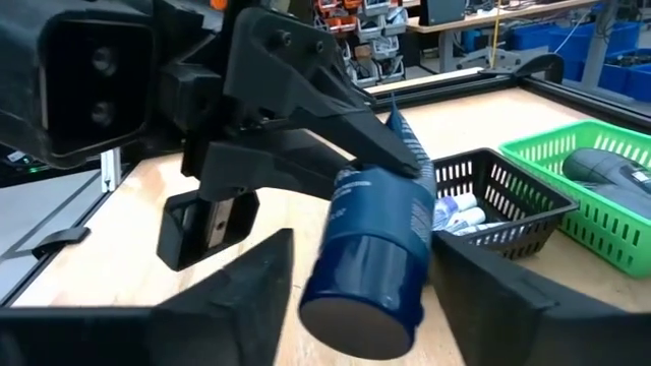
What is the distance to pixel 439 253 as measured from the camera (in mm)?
92

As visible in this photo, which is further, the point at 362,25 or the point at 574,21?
the point at 574,21

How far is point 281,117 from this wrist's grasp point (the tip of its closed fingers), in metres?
0.052

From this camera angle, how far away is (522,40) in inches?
133.53

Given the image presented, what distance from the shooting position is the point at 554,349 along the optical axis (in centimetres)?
5.3

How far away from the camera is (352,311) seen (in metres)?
0.078

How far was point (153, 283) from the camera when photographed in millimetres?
319

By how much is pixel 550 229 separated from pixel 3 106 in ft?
1.021

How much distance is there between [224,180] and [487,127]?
470 millimetres

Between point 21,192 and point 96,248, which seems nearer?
point 96,248

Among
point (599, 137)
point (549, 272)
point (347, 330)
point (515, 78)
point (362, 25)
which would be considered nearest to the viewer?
point (347, 330)

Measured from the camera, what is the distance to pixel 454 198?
12.61 inches

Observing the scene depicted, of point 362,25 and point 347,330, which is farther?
point 362,25

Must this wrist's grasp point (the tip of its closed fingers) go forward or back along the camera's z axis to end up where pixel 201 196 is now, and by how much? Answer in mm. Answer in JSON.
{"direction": "forward", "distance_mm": 26}

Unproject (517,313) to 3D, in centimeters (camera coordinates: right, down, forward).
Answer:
(3.6, 2.4, 6.1)

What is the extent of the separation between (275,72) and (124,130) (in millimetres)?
59

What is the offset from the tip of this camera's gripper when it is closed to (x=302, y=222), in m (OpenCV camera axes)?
(-0.038, 0.025, 0.257)

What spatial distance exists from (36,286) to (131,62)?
1.202 feet

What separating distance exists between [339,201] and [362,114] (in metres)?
0.037

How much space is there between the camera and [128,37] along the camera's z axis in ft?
0.351

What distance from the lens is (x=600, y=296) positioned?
231 millimetres

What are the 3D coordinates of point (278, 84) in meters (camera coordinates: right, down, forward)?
(-0.017, -0.034, 0.114)

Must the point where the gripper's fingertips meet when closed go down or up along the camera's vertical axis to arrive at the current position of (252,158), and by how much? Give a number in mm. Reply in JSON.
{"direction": "up", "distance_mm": 28}

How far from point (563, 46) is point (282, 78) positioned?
363.9cm

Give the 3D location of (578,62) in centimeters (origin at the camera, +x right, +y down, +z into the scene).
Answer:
(212.7, -102.0, 275.2)

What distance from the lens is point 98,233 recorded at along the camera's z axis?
1.362 feet

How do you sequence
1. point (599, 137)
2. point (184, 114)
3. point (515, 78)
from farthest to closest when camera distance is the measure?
1. point (515, 78)
2. point (599, 137)
3. point (184, 114)
